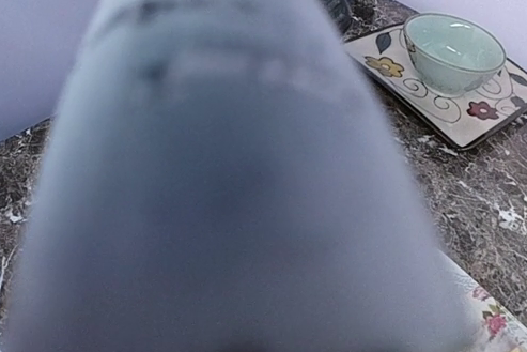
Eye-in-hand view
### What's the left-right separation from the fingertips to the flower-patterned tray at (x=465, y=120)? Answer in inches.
right 9.8 inches

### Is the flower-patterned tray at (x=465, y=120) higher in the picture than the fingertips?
yes

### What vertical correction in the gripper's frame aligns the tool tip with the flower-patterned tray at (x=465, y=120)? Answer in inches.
down 1.5 inches

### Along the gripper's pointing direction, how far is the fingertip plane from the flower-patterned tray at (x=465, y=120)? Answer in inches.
approximately 9.7 inches

